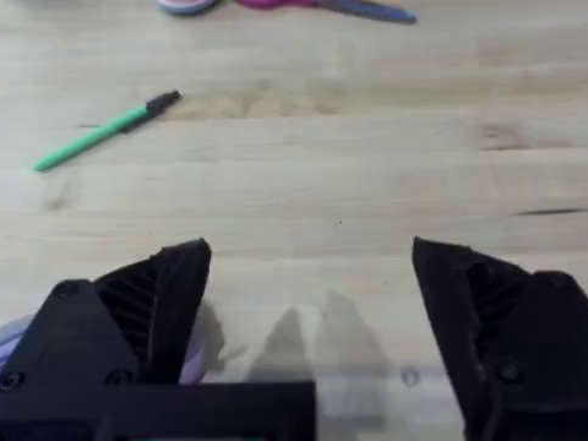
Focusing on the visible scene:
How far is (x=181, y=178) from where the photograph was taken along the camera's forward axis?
39.0 cm

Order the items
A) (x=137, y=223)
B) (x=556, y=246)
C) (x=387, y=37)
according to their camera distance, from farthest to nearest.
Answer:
(x=387, y=37)
(x=137, y=223)
(x=556, y=246)

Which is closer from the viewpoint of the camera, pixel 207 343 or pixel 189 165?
pixel 207 343

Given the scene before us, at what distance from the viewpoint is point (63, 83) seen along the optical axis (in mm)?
454

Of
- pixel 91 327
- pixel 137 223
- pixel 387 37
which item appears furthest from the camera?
pixel 387 37

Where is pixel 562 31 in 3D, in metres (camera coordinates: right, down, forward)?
(0.252, -0.178, 0.410)

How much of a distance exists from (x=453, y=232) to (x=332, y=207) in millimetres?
96

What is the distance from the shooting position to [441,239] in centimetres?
34.0

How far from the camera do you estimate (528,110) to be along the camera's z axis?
1.240 feet

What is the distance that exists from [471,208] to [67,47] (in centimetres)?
43.5

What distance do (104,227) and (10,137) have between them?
149 millimetres

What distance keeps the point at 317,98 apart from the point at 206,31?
151mm

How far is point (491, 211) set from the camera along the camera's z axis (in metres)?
0.344

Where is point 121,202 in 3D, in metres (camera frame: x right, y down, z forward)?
(-0.146, -0.015, 0.387)

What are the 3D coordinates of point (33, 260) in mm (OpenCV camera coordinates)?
(-212, 32, 373)

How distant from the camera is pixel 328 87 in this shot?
414 mm

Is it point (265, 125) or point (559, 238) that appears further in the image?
point (265, 125)

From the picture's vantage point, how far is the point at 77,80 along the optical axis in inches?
17.90

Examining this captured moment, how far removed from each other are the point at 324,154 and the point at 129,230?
0.174 metres

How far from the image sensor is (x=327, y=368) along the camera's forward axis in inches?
12.28

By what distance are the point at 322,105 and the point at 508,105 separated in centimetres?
16.2

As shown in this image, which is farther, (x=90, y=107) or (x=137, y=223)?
(x=90, y=107)

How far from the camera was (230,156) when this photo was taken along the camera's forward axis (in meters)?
0.393
